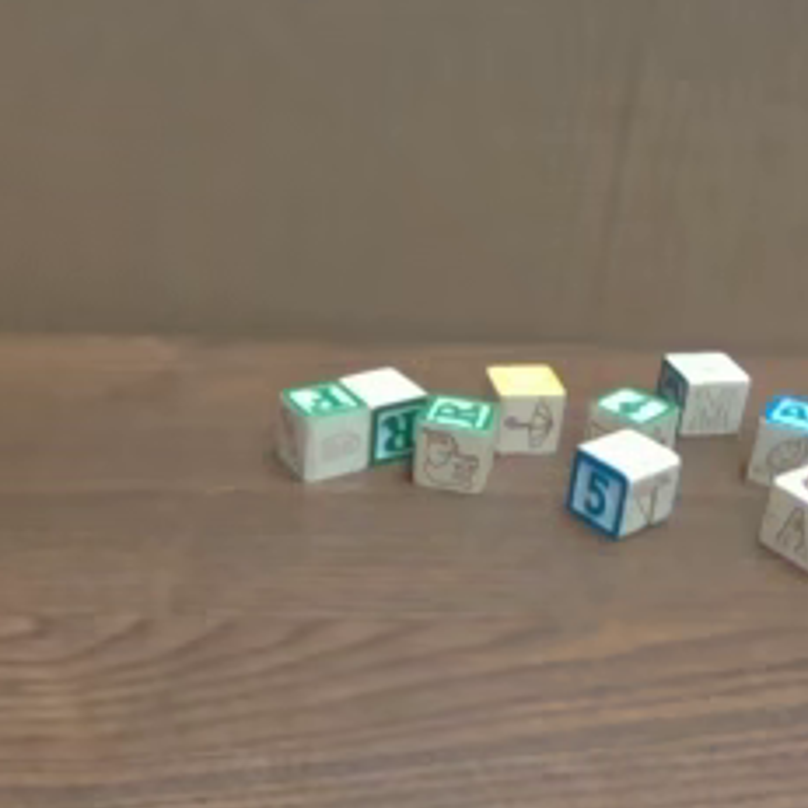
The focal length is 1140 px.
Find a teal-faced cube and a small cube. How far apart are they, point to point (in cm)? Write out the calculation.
Teal-faced cube: pixel (452, 456), depth ≈ 48.0 cm
Small cube: pixel (624, 473), depth ≈ 44.6 cm
Difference across the image ≈ 6.4 cm
Depth difference = 48.0 − 44.6 = 3.4 cm
Total distance = √(difference across the image² + depth difference²) = √(6.4² + 3.4²) = 7.2 cm
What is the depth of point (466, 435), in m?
0.474
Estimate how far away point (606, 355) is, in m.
0.627
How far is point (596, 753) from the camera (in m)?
0.352
